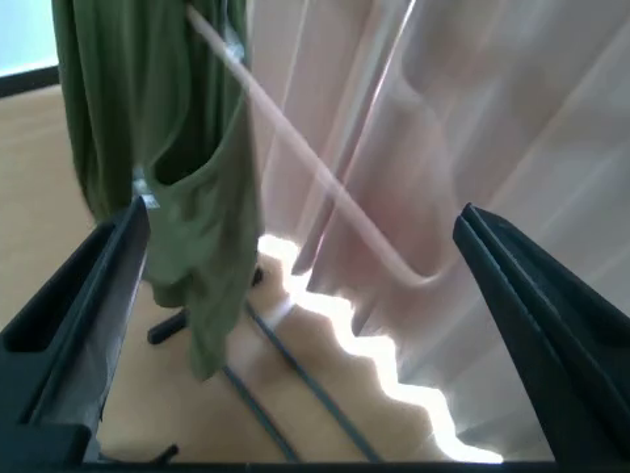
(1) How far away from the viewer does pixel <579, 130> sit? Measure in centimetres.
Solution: 62.3cm
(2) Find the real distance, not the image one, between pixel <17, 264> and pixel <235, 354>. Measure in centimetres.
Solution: 68.1cm
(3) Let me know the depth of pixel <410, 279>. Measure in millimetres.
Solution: 1000mm
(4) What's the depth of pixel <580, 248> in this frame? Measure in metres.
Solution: 0.710m
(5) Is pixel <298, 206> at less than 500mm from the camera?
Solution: No
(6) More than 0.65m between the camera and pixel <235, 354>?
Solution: Yes
